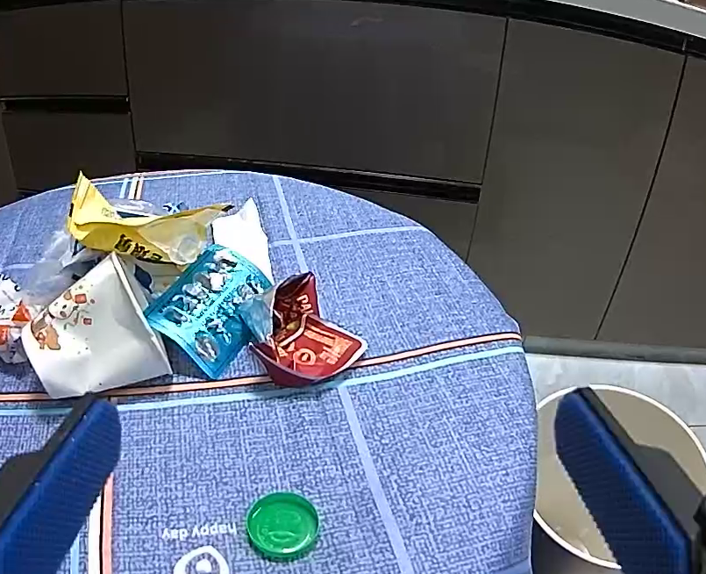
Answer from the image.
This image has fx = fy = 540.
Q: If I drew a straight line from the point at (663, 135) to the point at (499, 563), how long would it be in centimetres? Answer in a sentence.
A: They're about 86.4 centimeters apart.
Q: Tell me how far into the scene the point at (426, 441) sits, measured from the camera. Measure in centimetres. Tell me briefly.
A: 30.6 centimeters or so.
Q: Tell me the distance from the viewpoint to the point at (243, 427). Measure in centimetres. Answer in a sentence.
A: I'd say 31.0 centimeters.
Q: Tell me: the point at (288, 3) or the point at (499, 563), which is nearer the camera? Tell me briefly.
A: Should be the point at (499, 563).
